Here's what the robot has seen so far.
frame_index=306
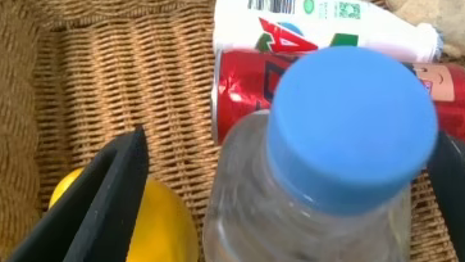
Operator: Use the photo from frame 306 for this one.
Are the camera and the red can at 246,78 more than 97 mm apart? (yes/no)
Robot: yes
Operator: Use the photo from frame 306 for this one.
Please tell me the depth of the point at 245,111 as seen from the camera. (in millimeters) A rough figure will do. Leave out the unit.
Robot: 221
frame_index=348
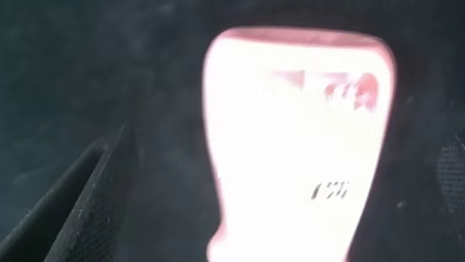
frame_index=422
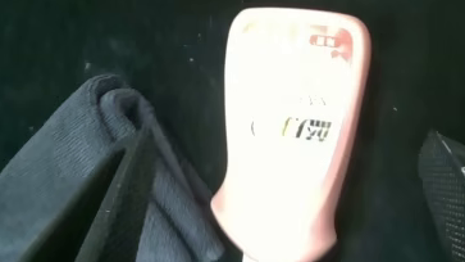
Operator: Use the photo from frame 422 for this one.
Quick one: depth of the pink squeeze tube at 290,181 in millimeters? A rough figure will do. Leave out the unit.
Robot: 152
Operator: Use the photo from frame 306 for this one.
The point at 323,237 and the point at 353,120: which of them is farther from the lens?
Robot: point at 323,237
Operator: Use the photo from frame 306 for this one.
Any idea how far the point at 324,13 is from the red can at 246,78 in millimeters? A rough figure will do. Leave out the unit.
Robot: 78
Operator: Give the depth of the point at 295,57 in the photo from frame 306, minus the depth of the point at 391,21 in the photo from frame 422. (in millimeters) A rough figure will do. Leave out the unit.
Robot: 77
